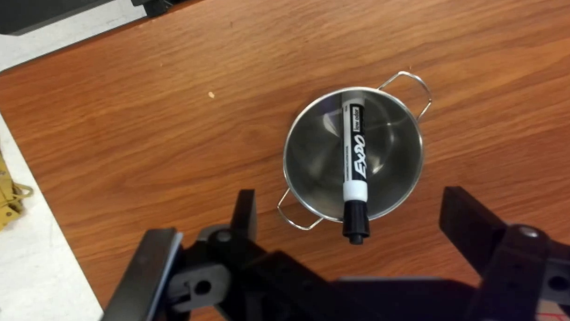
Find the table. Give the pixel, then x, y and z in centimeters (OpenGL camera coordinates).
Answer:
[131,131], at (-14.2, 2.7, -32.0)

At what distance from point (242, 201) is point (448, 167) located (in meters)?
0.23

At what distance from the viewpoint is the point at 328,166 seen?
30.9cm

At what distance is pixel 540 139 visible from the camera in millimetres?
296

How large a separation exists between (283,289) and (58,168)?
33.0cm

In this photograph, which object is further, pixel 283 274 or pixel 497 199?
pixel 497 199

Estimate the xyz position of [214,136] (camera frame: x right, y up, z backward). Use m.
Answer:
(-0.064, 0.022, -0.316)

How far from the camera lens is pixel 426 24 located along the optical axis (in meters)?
0.28

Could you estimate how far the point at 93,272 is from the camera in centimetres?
36.1

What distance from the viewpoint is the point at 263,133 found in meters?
0.31

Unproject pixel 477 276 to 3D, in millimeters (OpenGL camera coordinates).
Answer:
(188, -113, -331)

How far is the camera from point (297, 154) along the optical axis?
30.4 centimetres

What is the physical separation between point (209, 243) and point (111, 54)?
0.837 feet

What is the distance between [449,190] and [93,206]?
32.4cm

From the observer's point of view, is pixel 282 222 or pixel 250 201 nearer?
pixel 250 201

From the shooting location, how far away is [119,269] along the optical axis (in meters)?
0.36

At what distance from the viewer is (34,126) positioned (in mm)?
326

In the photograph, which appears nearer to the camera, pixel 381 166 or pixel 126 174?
pixel 381 166
